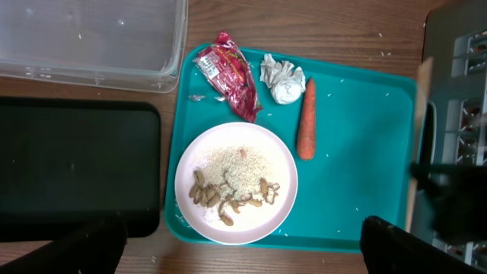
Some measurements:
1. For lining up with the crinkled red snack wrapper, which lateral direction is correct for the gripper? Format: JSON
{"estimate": "left"}
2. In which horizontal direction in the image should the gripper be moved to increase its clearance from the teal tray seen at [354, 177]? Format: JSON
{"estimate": "left"}
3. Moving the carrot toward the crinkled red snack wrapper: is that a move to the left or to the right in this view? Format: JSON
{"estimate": "left"}
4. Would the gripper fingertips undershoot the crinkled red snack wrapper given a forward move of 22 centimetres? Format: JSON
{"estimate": true}
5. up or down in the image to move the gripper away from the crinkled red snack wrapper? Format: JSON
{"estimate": "down"}
